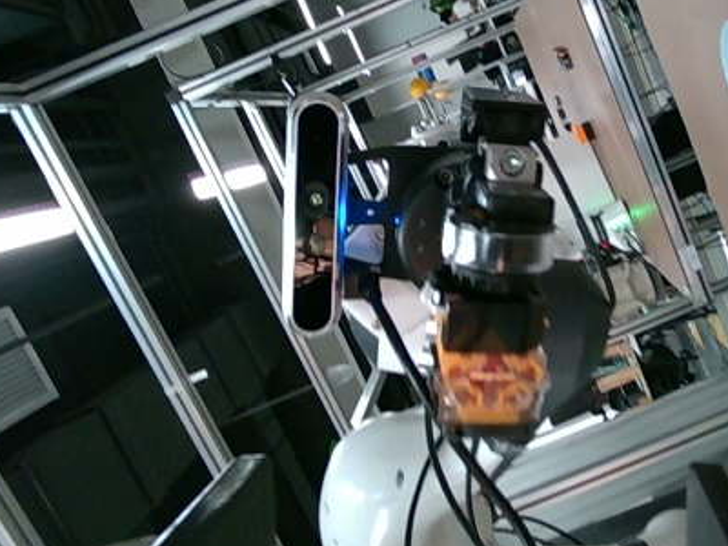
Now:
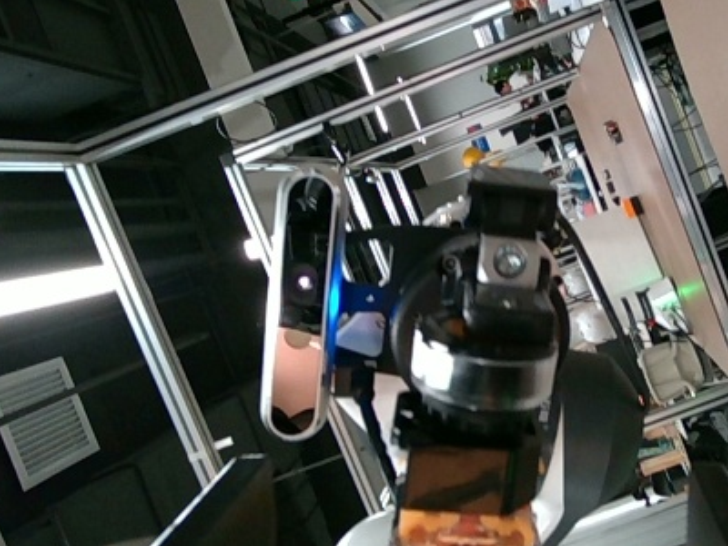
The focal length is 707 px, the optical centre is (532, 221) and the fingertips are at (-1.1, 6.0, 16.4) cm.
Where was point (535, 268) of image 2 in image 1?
[532, 168]
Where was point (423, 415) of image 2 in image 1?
[454, 284]
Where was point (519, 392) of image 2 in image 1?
[530, 259]
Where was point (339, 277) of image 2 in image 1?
[345, 193]
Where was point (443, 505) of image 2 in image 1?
[474, 348]
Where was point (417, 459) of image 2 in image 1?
[454, 314]
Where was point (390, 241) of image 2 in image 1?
[387, 159]
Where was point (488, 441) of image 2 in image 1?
[507, 298]
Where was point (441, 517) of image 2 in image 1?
[473, 358]
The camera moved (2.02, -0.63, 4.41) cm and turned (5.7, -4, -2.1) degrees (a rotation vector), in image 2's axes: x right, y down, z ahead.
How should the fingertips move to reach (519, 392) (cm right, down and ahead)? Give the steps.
In image 1: (530, 259)
Lens distortion: small
Without the rotation = (530, 259) rotated by (-5.7, 4, 2.1) degrees = (577, 331)
Disparity in y = 331 − 392 = -61 px
Pixels from centre = 331 − 221 = 110 px
Depth = (focal length × move down − pixels from centre × move ahead) / disparity = (707 × (-0.63) − 110 × 4.41) / (-61) = (-445.41 − 485.1) / (-61) = -930.51 / (-61) = 15.3 cm
Right of the camera = (x − centre x) × depth / focal length = (519 − 532) × 15.3 / 707 = -0.3 cm
Down from the camera = (y − centre y) × depth / focal length = (392 − 221) × 15.3 / 707 = 3.7 cm
Offset = (right, down, depth) − fingertips = (-0.3, 3.7, 15.3) − (-1.1, 6.0, 16.4) = (0.8, -2.3, -1.1) cm
Would the fingertips close on that exact spot? no
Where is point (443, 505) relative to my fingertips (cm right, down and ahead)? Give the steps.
In image 1: (474, 348)
Lens distortion: small
Without the rotation = (474, 348) rotated by (-5.7, 4, 2.1) degrees = (517, 420)
Disparity in y = 420 − 505 = -85 px
Pixels from centre = 420 − 221 = 199 px
Depth = (focal length × move down − pixels from centre × move ahead) / disparity = (707 × (-0.63) − 199 × 4.41) / (-85) = (-445.41 − 877.59) / (-85) = -1323 / (-85) = 15.6 cm
Right of the camera = (x − centre x) × depth / focal length = (443 − 532) × 15.6 / 707 = -2.0 cm
Down from the camera = (y − centre y) × depth / focal length = (505 − 221) × 15.6 / 707 = 6.3 cm
Offset = (right, down, depth) − fingertips = (-2.0, 6.3, 15.6) − (-1.1, 6.0, 16.4) = (-0.9, 0.3, -0.8) cm
Would the fingertips close on that exact spot? yes
